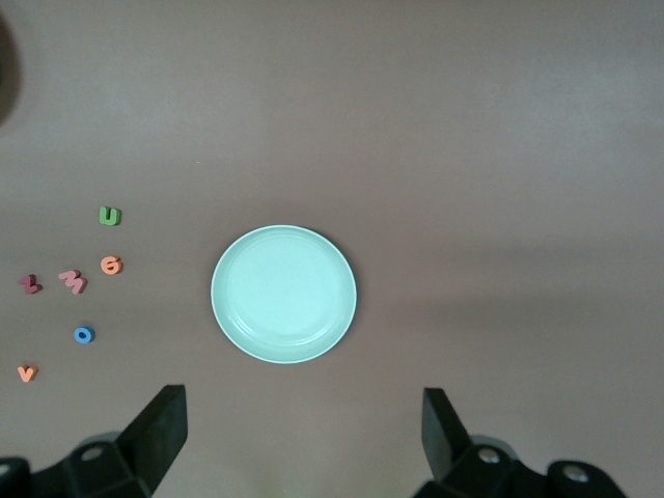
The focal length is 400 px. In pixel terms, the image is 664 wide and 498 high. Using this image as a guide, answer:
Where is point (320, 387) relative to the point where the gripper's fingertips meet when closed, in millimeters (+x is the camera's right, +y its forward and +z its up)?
(-11, 440, -146)

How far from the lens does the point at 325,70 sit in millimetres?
508

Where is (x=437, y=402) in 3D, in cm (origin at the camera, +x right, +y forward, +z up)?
(3.4, 13.3, -5.0)

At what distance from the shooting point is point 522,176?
0.531m

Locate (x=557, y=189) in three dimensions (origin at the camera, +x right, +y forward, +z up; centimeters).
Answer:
(29.9, 53.4, 8.2)

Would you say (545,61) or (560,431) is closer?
(545,61)

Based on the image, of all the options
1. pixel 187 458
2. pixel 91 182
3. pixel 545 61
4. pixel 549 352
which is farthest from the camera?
pixel 187 458

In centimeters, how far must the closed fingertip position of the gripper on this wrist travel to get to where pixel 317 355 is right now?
41.1

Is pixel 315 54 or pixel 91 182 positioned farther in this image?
pixel 91 182

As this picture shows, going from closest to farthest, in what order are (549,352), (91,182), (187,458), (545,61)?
(545,61) < (91,182) < (549,352) < (187,458)

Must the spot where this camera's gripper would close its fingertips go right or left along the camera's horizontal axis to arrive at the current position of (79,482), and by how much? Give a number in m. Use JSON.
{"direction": "left", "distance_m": 0.049}

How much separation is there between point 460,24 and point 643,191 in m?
0.330

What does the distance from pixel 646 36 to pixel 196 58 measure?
562mm

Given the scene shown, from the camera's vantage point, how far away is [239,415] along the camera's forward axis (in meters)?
0.618

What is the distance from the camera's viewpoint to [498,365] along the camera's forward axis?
589mm

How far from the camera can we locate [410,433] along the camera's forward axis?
616 millimetres

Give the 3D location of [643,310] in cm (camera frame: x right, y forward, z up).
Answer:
(44.1, 56.6, -8.6)

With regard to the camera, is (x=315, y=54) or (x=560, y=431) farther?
(x=560, y=431)

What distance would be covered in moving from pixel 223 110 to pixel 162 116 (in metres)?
0.082

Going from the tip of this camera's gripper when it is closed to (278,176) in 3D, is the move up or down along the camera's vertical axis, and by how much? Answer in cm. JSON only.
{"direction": "up", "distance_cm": 15.8}

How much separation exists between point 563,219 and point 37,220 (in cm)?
72.8

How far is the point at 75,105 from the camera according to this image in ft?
1.721

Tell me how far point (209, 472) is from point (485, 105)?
0.685 m

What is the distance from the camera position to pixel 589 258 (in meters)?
0.552

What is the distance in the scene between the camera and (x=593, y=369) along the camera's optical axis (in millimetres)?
587

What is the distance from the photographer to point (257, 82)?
0.513 metres

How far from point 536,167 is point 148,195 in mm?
524
